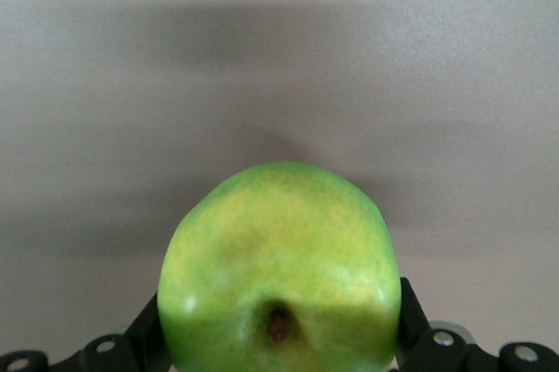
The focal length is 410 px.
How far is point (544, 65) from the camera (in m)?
0.206
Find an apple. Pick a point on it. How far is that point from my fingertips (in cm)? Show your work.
Where the fingertips would meet: at (286, 291), depth ≈ 16.4 cm
Apple: at (280, 289), depth ≈ 11.2 cm
Ahead = object depth - fingertip depth = 11.2 - 16.4 = -5.2 cm
Right of the fingertips ≈ 0.2 cm
Down from the fingertips ≈ -1.9 cm
Distance = √(ahead² + right² + down²) = √((-5.2)² + 0.2² + (-1.9)²) = 5.5 cm
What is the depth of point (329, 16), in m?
0.202
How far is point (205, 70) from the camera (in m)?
0.211
